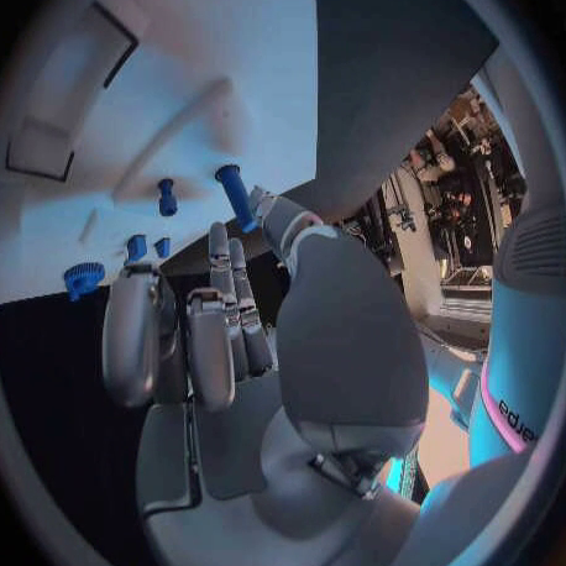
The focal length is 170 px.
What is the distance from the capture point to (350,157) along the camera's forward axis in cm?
18.1

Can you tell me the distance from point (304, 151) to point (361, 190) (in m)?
0.25

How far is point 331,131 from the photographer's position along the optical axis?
0.409ft

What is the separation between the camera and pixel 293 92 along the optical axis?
0.252ft

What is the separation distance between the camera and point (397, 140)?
15.8 centimetres

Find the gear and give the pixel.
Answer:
[83,279]

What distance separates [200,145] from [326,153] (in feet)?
0.44

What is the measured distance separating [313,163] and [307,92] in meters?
0.09

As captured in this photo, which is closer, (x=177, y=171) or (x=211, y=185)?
(x=177, y=171)

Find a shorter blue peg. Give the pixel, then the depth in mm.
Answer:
[168, 195], 92 mm

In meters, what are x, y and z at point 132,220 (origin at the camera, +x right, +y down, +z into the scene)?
(-0.134, -0.044, 0.107)

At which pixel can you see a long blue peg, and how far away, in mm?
(237, 195), 114 mm

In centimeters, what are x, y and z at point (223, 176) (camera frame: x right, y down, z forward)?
(-4.6, -6.6, 11.3)

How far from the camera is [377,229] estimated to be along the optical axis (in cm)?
52.3

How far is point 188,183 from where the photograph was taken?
0.11m

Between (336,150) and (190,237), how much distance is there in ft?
0.69

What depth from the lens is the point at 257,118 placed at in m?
0.09

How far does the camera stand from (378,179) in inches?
11.33

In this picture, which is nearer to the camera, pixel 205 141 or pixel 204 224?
pixel 205 141

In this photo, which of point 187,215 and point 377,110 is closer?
point 377,110
